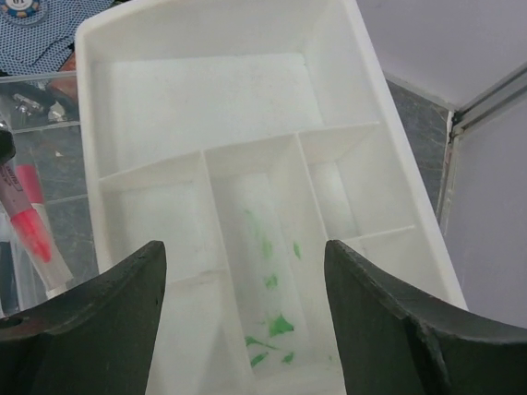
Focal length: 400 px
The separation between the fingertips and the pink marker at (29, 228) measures 10.7cm.
